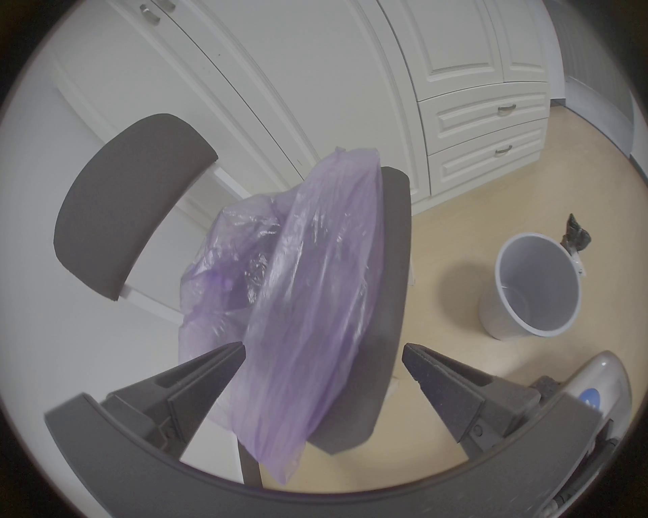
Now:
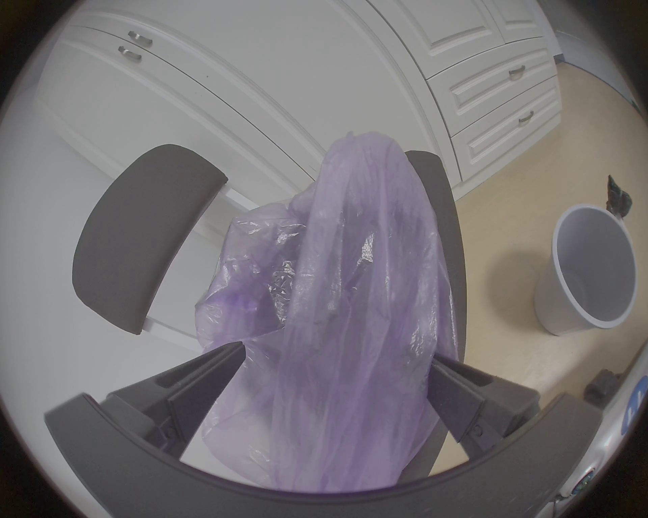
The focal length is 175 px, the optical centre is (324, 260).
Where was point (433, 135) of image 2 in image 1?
[412, 150]
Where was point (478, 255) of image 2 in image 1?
[433, 262]
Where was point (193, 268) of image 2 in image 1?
[165, 241]
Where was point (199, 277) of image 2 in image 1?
[170, 250]
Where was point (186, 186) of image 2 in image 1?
[178, 159]
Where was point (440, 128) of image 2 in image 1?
[419, 146]
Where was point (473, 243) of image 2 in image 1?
[430, 251]
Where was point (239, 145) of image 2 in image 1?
[233, 127]
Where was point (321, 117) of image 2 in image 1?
[316, 116]
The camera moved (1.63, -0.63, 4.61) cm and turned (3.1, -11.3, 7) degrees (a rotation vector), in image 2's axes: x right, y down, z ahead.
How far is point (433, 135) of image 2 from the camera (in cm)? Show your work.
Match in image 1: (412, 150)
Lens distortion: too large to triangulate
Depth ≈ 37.5 cm
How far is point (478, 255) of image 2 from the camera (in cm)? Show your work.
Match in image 1: (433, 262)
Lens distortion: too large to triangulate
Depth ≈ 43.4 cm
